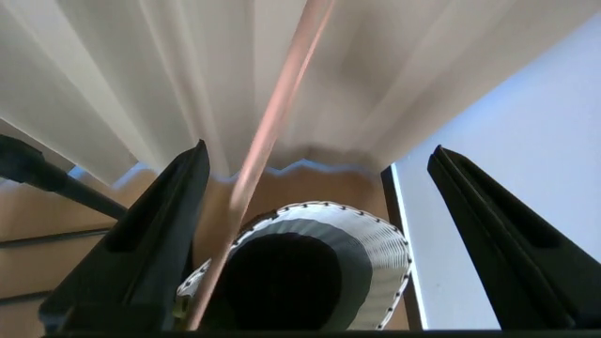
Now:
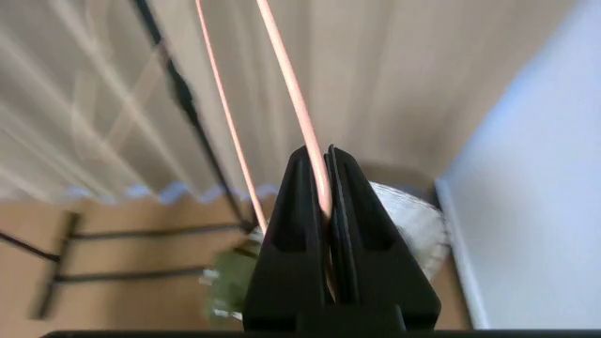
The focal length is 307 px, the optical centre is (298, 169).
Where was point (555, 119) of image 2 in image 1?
[547, 138]
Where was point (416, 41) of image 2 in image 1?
[406, 27]
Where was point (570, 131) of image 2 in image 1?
[564, 158]
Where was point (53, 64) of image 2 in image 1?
out of view
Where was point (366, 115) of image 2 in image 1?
[326, 106]
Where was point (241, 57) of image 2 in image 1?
[144, 37]
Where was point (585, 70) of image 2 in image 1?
out of view
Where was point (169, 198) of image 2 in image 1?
hidden
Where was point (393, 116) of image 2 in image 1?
[358, 107]
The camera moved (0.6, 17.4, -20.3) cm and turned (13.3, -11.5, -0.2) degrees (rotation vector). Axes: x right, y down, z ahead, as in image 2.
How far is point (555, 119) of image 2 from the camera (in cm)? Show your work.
Same point in image 1: (547, 138)
Lens distortion: small
Corrected for the turn = (547, 138) rotated by (-13.3, 11.5, 0.2) degrees = (672, 212)
Parallax in x = 672 - 555 = 117 px
Pixels from centre = 672 - 298 = 374 px
Depth = (focal length × move right - pixels from centre × move ahead) / parallax = (307 × 0.6 - 374 × (-20.3)) / 117 = (184.2 - (-7592.2)) / 117 = 7776.4 / 117 = 66.5 cm
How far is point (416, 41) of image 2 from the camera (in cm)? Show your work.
Same point in image 1: (406, 27)
Lens distortion: small
Corrected for the turn = (406, 27) rotated by (-13.3, 11.5, 0.2) degrees = (470, 98)
Parallax in y = 98 - 41 = 57 px
Pixels from centre = 98 - 169 = -71 px
Depth = (focal length × move down - pixels from centre × move ahead) / parallax = (307 × 17.4 - (-71) × (-20.3)) / 57 = (5341.8 - 1441.3) / 57 = 3900.5 / 57 = 68.4 cm
